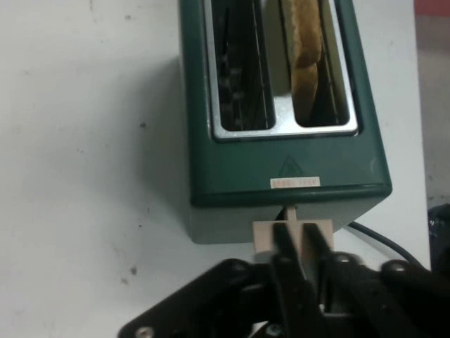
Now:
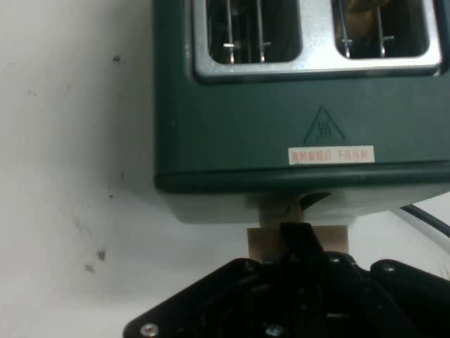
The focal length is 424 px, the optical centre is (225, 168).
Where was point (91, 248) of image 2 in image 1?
[125, 266]
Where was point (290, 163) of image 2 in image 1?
[271, 187]
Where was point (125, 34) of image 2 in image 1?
[149, 106]
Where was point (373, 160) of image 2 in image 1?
[319, 184]
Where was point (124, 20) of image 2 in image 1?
[148, 96]
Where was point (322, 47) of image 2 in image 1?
[287, 121]
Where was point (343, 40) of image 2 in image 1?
[299, 117]
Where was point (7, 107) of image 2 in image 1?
[61, 161]
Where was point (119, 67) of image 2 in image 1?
[145, 131]
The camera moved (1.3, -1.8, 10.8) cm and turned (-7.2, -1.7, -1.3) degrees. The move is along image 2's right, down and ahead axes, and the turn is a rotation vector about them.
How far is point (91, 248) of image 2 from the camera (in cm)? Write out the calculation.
Same point in image 1: (125, 266)
Lens distortion: small
With the camera's turn undone = (125, 266) rotated by (7.2, 1.7, 1.3) degrees = (139, 209)
Parallax in x = 139 − 91 = 48 px
Pixels from centre = 139 − 225 = -86 px
Depth = (focal length × move right − pixels from centre × move ahead) / parallax = (424 × 1.3 − (-86) × 10.8) / 48 = (551.2 − (-928.8)) / 48 = 1480 / 48 = 30.8 cm
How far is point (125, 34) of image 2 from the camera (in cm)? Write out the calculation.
Same point in image 1: (149, 106)
Lens distortion: small
With the camera's turn undone = (149, 106) rotated by (7.2, 1.7, 1.3) degrees = (162, 49)
Parallax in x = 162 − 125 = 37 px
Pixels from centre = 162 − 225 = -63 px
Depth = (focal length × move right − pixels from centre × move ahead) / parallax = (424 × 1.3 − (-63) × 10.8) / 37 = (551.2 − (-680.4)) / 37 = 1231.6 / 37 = 33.3 cm
